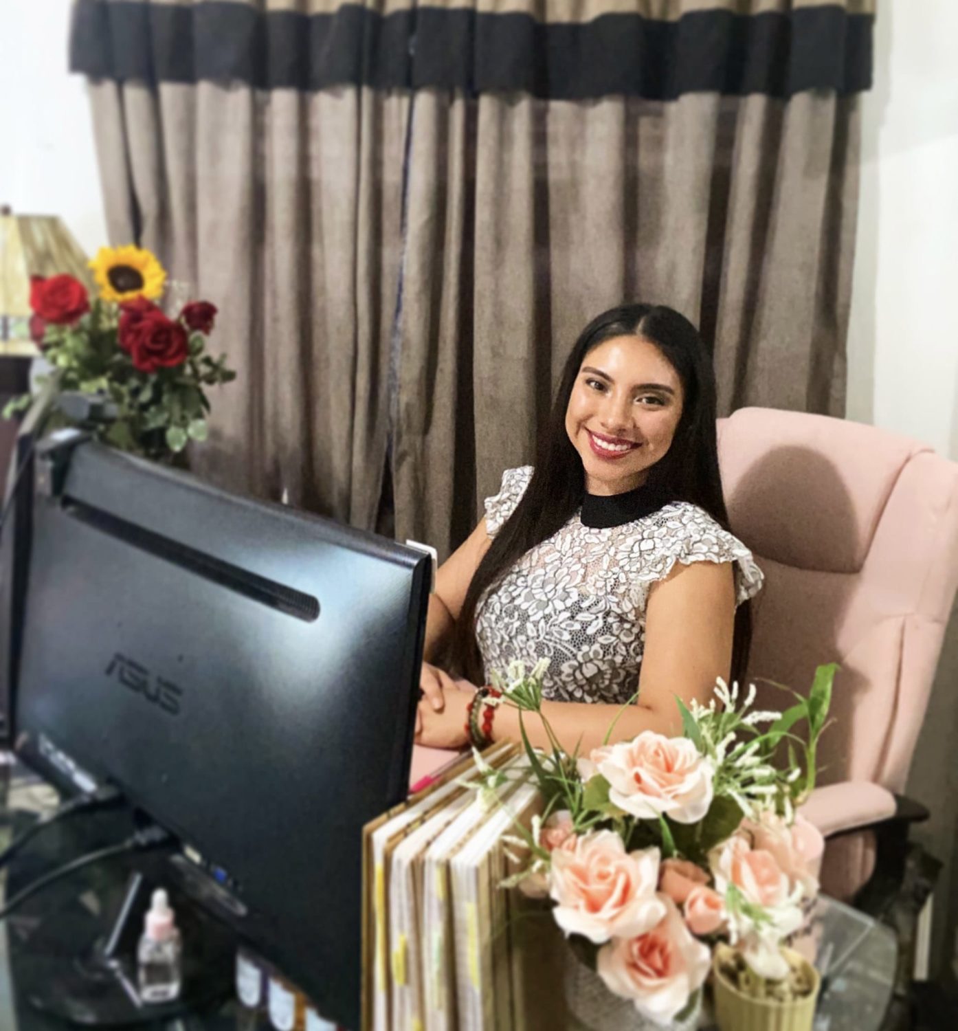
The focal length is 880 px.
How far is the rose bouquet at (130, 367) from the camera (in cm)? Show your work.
Endpoints: (36, 275), (185, 451)
Actual span ~ 31.6 cm
Span in pixels = sqrt((185 - 36)**2 + (451 - 275)**2) = 231 px
Depth = focal length * actual span / span in pixels = 880 * 31.6 / 231 = 120.4 cm
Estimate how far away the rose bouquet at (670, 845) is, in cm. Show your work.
Endpoints: (681, 706), (681, 1017)
Actual span ~ 22.6 cm
Span in pixels = 1017 - 706 = 311 px
Depth = focal length * actual span / span in pixels = 880 * 22.6 / 311 = 63.9 cm
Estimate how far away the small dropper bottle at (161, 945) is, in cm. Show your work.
Endpoints: (159, 887), (158, 1003)
Actual span ~ 12.0 cm
Span in pixels = sqrt((159 - 158)**2 + (1003 - 887)**2) = 116 px
Depth = focal length * actual span / span in pixels = 880 * 12.0 / 116 = 91.0 cm
